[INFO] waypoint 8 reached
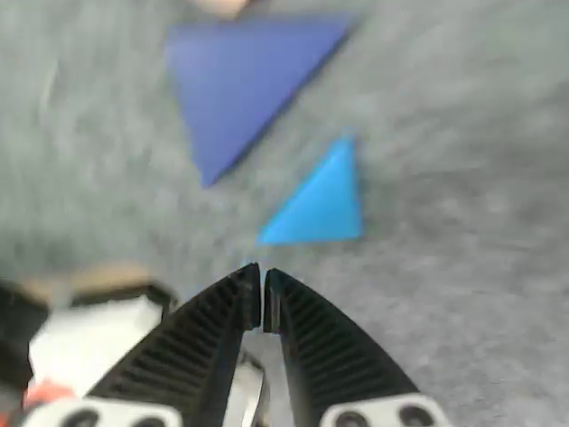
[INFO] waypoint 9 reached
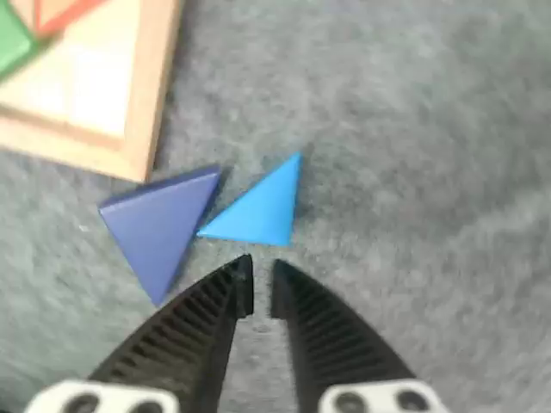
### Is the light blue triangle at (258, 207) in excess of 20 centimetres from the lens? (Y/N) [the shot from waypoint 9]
N.

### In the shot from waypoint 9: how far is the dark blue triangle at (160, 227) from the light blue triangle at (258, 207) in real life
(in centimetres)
3.7

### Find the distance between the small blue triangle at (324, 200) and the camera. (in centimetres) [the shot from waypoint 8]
13.0

